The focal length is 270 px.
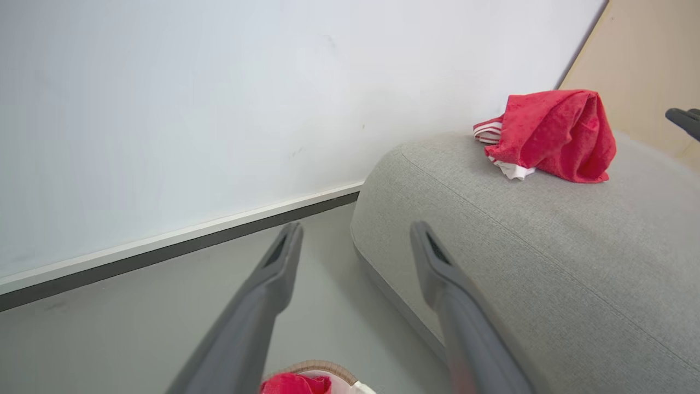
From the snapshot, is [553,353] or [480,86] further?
[480,86]

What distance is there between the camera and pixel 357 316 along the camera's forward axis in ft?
1.860

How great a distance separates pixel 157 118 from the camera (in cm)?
41.6

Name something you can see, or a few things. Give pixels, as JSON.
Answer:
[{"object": "tan panel", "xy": [651, 54]}]

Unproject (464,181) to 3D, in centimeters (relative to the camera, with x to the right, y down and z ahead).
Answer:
(17.1, -4.0, 39.9)

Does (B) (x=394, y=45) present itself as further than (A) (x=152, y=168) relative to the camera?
Yes

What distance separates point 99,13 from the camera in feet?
1.010

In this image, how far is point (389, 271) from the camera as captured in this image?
49.6 cm

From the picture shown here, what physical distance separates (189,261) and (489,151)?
62.9 cm

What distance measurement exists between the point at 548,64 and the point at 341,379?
1.419 meters

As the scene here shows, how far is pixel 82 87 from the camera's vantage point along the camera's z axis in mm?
339

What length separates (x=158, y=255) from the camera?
556 mm

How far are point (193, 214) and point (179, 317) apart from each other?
204 mm

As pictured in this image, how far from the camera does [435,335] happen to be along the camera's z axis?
0.441m

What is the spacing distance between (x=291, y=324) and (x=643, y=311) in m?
0.515

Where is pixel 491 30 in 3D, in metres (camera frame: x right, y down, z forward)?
(0.418, -0.529, 0.769)

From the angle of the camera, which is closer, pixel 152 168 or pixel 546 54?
pixel 152 168

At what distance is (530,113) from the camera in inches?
14.52
